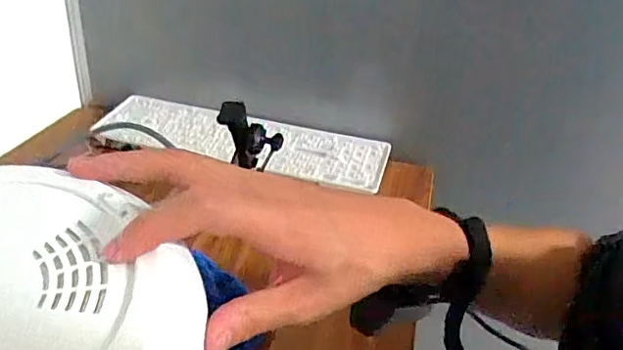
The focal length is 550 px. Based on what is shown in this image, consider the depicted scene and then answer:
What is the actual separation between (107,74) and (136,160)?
76.1 cm

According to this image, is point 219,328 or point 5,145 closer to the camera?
point 219,328

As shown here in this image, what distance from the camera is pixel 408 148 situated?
901 mm

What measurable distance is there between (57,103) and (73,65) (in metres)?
0.113

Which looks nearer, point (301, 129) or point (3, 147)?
point (301, 129)

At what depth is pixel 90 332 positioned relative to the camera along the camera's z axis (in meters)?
0.220

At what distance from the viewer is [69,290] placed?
23.8cm

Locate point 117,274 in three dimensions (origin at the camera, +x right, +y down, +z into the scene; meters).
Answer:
(-0.086, 0.044, 0.245)

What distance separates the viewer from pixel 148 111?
34.97 inches

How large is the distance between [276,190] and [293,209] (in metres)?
0.016

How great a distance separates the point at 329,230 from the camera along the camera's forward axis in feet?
0.949

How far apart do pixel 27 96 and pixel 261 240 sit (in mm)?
909

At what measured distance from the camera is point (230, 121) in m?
0.583

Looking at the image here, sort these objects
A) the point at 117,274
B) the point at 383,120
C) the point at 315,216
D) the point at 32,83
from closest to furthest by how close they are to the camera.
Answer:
the point at 117,274 < the point at 315,216 < the point at 383,120 < the point at 32,83

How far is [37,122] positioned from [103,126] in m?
0.329

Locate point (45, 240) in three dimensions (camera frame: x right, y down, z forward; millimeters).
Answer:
(-124, 30, 259)

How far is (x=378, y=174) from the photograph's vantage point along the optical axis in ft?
2.574

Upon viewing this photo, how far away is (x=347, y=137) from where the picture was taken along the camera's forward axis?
0.839m

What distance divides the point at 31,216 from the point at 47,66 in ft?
2.638

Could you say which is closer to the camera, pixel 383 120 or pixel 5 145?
pixel 383 120

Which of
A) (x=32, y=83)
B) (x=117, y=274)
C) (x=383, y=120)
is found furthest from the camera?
(x=32, y=83)

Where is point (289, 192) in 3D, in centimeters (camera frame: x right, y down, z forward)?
(-1.1, 0.9, 28.8)

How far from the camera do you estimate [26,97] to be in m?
1.010
